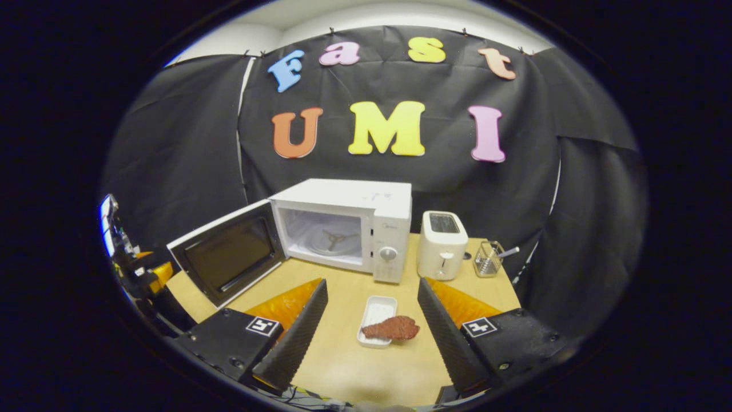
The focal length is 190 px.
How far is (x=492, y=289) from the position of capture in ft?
1.32

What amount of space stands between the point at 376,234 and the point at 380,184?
0.924 ft

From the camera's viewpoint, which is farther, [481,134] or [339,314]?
[481,134]

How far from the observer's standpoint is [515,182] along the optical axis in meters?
0.64

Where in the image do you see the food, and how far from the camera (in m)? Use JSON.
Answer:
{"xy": [392, 328], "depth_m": 0.279}

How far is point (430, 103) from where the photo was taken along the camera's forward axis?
26.30 inches

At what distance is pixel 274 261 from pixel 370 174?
0.60 m

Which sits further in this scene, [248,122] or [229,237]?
[248,122]

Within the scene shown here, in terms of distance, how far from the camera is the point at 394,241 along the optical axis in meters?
0.41

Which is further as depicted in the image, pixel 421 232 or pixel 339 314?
pixel 421 232

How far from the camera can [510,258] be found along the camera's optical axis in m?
0.75

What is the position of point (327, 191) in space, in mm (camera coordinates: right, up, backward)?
(-129, 68, -567)

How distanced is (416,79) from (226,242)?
3.426 feet

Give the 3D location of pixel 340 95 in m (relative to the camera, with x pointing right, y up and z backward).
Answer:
(-0.140, 0.652, -0.734)

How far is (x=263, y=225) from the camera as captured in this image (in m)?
0.48

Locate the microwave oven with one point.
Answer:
(348, 229)

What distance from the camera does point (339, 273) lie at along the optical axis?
52.9cm

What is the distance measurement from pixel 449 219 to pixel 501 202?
395mm

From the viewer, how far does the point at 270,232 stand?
500mm
